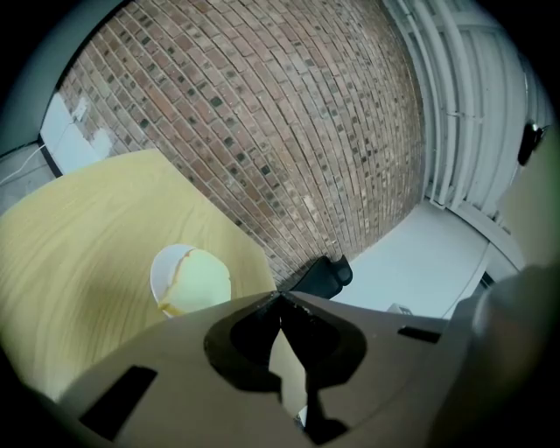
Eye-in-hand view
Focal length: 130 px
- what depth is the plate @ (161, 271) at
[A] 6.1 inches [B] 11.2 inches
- A
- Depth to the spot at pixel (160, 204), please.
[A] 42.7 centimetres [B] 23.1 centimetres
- B
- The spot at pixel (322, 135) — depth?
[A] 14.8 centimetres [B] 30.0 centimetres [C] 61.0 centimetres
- C
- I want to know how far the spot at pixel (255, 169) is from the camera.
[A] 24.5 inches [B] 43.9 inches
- A
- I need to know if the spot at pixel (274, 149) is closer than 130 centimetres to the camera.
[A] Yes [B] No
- A
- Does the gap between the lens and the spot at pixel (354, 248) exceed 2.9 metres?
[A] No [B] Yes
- A
